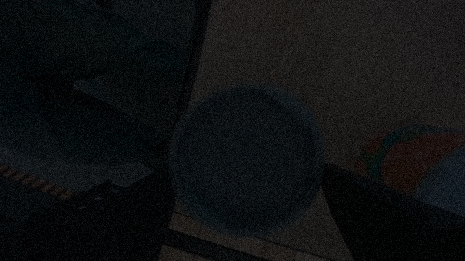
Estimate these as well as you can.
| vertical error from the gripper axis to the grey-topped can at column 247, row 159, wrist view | 0.3 inches up |
